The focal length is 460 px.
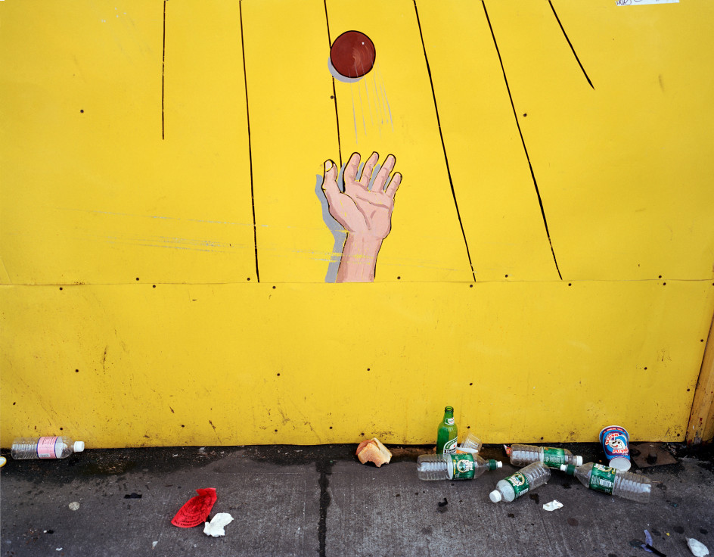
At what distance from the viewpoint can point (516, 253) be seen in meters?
2.29

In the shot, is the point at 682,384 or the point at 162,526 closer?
the point at 162,526

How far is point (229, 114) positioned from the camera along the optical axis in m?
2.13

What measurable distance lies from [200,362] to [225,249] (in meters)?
0.63

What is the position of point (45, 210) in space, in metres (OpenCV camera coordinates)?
(-1.50, -0.33, 2.19)

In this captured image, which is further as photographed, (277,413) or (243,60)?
(277,413)

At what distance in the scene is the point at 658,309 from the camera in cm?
238

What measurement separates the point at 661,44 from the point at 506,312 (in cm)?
143

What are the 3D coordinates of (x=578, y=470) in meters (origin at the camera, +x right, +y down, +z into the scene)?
(1.12, 0.97, 2.30)

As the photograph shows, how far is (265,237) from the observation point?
225 centimetres

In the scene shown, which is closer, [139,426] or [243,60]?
[243,60]

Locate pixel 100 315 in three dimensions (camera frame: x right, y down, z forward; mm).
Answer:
(-1313, 191, 2328)

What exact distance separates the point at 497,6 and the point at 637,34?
657mm

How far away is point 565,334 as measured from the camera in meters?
2.41

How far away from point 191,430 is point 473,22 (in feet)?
8.21

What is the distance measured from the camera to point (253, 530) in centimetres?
203

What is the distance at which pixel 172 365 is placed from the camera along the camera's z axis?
2.41m

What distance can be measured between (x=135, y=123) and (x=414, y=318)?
1.65 m

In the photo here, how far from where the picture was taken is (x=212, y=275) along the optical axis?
2.29 metres

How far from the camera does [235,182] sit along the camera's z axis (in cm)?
219

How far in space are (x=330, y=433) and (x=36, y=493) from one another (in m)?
1.46
